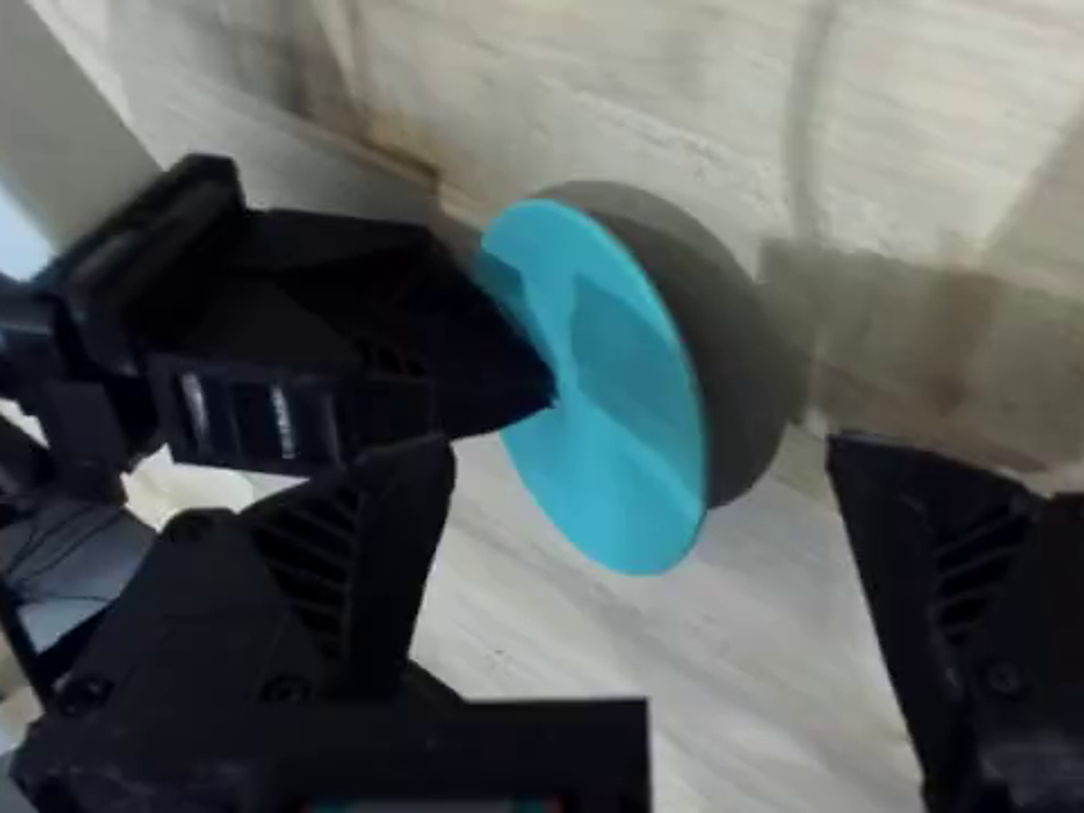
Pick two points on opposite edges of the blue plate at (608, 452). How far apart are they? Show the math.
True size ≈ 11.0 cm
Edges: (565, 206), (630, 573)
Apparent size = sqrt((630 - 565)^2 + (573 - 206)^2) = 373 px
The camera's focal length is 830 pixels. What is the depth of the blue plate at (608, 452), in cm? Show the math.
Depth = focal length * true size / apparent size = 830 * 11.0 / 373 = 24.5 cm
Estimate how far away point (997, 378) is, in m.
0.195
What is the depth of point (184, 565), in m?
0.137
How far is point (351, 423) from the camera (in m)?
0.217
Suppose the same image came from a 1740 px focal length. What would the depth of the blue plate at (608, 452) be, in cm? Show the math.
Depth = focal length * true size / apparent size = 1740 * 11.0 / 373 = 51.3 cm
